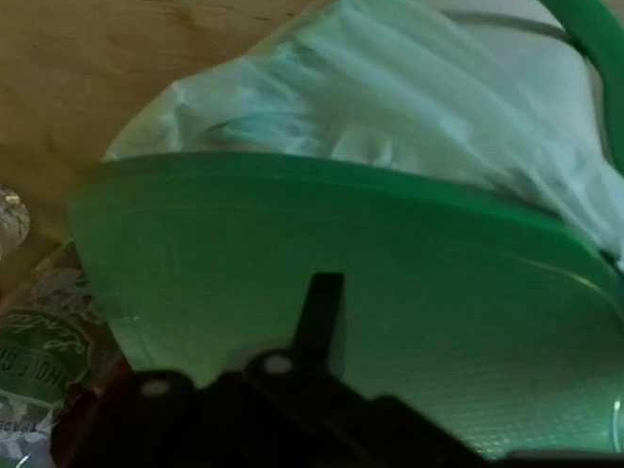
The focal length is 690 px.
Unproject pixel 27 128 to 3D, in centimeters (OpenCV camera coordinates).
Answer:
(-20.1, -7.6, 52.1)

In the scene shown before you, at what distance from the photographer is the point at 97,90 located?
0.477 metres

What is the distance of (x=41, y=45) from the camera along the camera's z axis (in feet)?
1.538

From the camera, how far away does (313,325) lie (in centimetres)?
13.2

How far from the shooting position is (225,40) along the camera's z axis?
0.421 meters

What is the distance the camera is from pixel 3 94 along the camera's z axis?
507 mm

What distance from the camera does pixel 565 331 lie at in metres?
0.161

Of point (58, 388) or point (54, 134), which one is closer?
point (58, 388)

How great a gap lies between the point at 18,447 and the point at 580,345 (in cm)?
39.3

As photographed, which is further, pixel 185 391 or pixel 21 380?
pixel 21 380

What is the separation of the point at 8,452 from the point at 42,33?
26.3cm

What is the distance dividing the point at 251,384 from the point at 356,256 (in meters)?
0.060

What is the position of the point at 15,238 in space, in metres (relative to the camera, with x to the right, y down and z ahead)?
(-0.229, 0.003, 0.570)

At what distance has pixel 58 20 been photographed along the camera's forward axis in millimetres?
452

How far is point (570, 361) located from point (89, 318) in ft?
1.351

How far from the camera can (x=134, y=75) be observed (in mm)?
459

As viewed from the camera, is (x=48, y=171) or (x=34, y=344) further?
(x=48, y=171)
